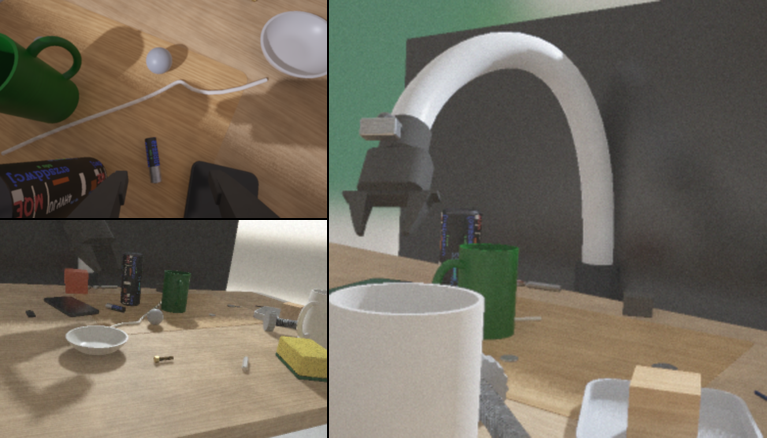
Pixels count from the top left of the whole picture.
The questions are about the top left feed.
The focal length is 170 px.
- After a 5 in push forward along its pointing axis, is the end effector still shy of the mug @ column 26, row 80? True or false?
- False
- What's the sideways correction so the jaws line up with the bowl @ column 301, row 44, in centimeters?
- 19.0 cm right
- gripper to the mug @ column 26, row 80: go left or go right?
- Left
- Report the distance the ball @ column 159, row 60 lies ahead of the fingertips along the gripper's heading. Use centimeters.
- 12.7 cm
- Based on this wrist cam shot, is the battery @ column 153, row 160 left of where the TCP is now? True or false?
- True
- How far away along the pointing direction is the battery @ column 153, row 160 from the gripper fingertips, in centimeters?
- 6.7 cm
